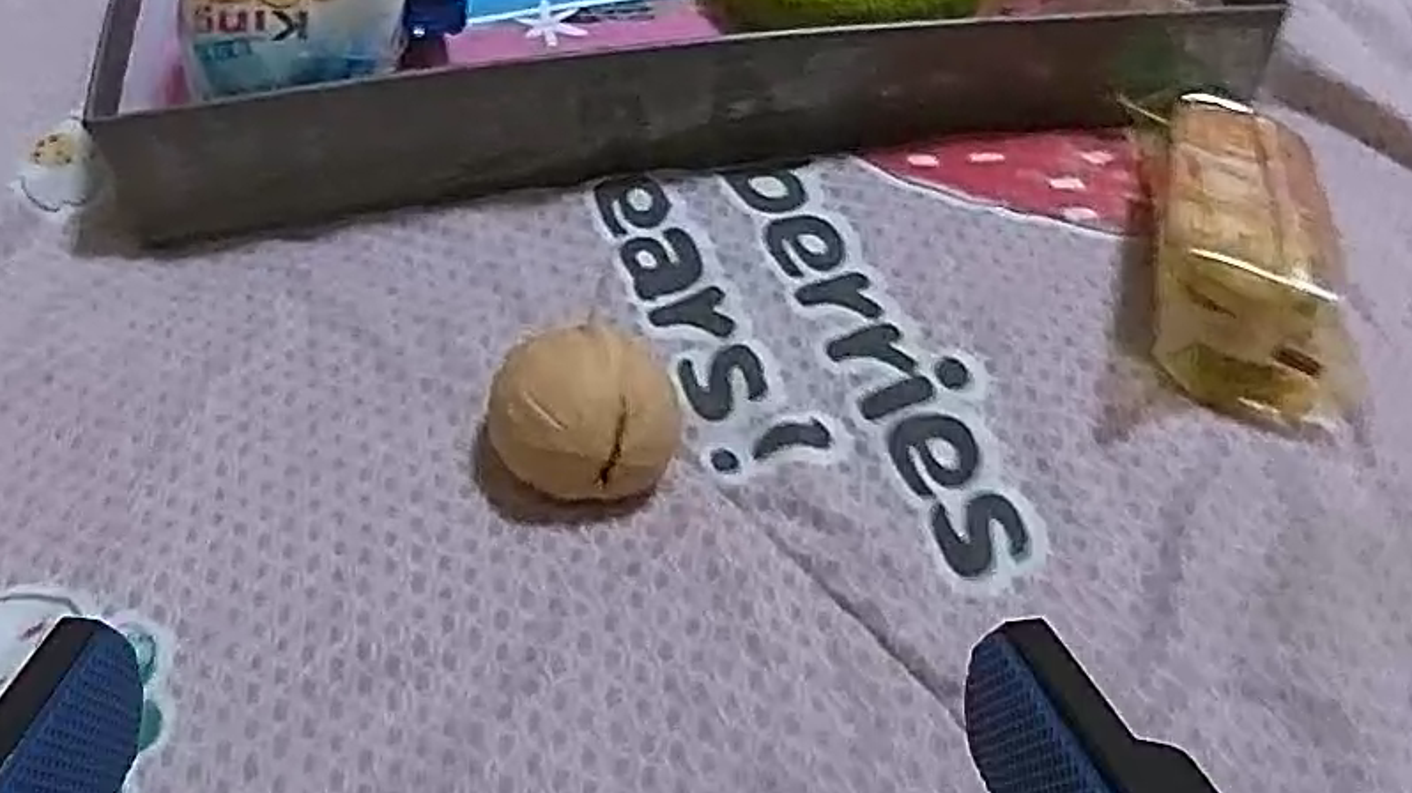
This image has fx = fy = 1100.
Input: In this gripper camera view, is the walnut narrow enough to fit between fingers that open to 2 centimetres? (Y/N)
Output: N.
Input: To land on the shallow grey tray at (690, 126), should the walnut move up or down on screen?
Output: Up.
